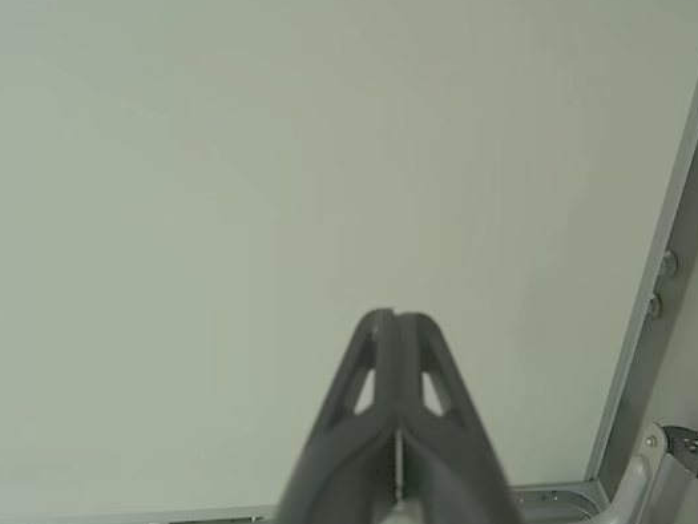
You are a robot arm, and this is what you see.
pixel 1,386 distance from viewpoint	83.1 centimetres
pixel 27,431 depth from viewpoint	87.2 centimetres
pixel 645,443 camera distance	80.5 centimetres
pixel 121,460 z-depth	90.4 centimetres
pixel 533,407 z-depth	91.4 centimetres
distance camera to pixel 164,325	79.5 centimetres
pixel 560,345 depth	85.8 centimetres
